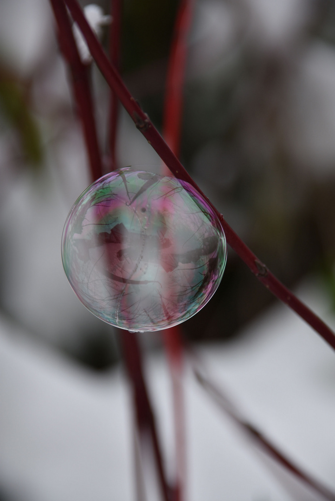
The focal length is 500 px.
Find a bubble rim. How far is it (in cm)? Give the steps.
Position in the image: (195, 199)
Edge pixels: (62, 233), (226, 245)
Size in pixels = √((226 − 62)² + (245 − 233)²) = 164 px
True size ≈ 4.0 cm
Distance = focal length × true size ÷ size in pixels = 500 × 4.0 ÷ 164 = 12.2 cm
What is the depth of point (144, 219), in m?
0.118
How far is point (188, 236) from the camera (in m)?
0.119
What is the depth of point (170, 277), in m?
0.120
